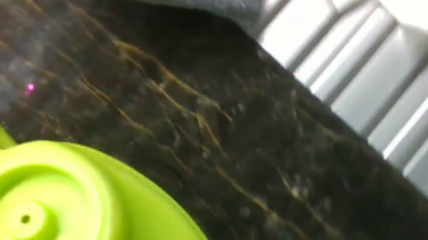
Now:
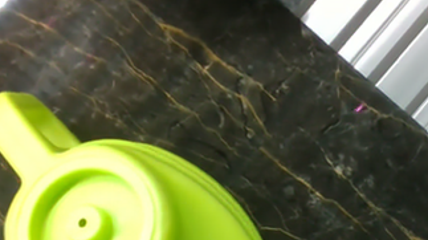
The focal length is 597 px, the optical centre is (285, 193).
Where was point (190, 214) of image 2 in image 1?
[142, 216]
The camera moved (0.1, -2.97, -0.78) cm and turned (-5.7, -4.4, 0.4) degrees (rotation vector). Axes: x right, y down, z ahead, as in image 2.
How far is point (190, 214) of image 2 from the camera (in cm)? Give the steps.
Same point in image 1: (142, 216)
Lens distortion: small
Without the rotation = (142, 216) rotated by (5.7, 4.4, -0.4) degrees = (190, 157)
Shift in y = 157 - 214 = -57 px
Pixels from centre = 157 - 193 = -36 px
Depth = (focal length * move down - pixels from centre * move ahead) / shift = (597 * (-2.97) - (-36) * (-0.78)) / (-57) = (-1773.09 - 28.08) / (-57) = -1801.17 / (-57) = 31.6 cm
